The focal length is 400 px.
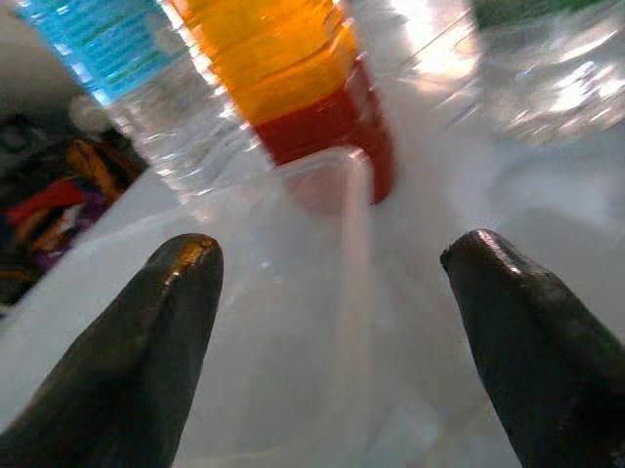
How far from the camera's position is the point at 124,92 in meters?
0.201

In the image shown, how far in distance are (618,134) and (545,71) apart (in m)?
0.035

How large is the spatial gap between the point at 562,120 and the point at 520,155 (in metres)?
0.019

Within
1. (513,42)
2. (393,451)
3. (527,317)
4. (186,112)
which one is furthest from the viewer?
(186,112)

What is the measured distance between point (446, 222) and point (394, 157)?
0.172 ft

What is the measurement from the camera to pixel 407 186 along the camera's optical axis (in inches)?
7.35

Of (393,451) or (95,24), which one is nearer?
(393,451)

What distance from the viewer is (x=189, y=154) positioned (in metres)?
0.226

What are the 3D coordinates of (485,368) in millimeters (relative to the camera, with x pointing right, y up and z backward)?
(37, -29, -83)

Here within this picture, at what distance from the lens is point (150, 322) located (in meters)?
0.063

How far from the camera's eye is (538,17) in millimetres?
133

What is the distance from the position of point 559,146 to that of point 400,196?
0.066 meters

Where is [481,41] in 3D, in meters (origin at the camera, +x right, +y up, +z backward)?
(0.066, 0.073, -0.151)

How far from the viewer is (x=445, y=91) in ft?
0.767

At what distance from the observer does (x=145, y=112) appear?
0.208 meters

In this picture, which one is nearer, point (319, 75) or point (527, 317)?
point (527, 317)

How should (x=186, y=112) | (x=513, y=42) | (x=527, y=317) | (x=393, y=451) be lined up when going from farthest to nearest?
1. (x=186, y=112)
2. (x=513, y=42)
3. (x=393, y=451)
4. (x=527, y=317)

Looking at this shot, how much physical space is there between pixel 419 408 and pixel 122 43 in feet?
0.671

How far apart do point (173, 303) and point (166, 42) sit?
0.600 ft

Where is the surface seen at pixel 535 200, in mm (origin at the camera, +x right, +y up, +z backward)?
(82, 11, -143)

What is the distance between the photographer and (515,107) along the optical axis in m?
0.159

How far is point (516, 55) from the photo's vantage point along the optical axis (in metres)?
0.146

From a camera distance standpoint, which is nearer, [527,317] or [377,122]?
[527,317]
